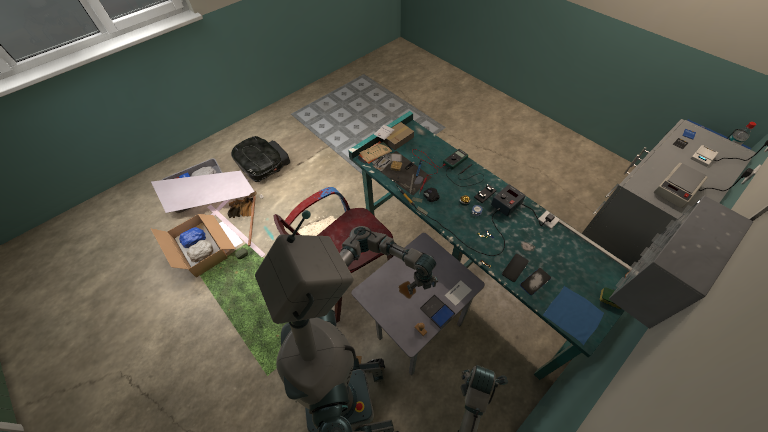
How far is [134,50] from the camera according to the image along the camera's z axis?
2.684 m

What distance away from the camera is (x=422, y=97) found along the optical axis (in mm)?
3775

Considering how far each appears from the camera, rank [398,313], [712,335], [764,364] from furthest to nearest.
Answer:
[398,313]
[712,335]
[764,364]

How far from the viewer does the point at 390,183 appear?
2.147 m

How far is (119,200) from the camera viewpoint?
308.5 centimetres

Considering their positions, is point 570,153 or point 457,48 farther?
point 457,48

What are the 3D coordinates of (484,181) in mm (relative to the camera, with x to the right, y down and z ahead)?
(588, -202, 2137)

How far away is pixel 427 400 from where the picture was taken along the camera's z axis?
214.5cm

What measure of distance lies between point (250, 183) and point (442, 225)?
1.918 m

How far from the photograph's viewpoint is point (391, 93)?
12.548ft

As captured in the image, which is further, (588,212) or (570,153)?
(570,153)

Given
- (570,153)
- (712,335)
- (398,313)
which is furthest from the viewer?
(570,153)

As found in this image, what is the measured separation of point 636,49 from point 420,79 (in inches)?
76.97

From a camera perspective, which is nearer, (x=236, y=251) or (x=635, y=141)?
(x=236, y=251)

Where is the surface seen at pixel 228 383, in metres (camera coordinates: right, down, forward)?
(-0.948, 1.021, 2.227)

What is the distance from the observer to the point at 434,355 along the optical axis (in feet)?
7.515

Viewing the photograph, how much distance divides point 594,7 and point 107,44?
3.536m

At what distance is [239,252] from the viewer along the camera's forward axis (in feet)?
8.865

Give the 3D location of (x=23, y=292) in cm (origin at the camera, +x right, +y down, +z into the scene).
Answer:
(-258.1, 54.8, 261.5)

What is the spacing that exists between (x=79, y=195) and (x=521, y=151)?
3.798 meters

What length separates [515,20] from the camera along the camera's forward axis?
3.239 m

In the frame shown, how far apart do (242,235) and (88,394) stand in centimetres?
131.7

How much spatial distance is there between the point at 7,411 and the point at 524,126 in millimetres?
4269
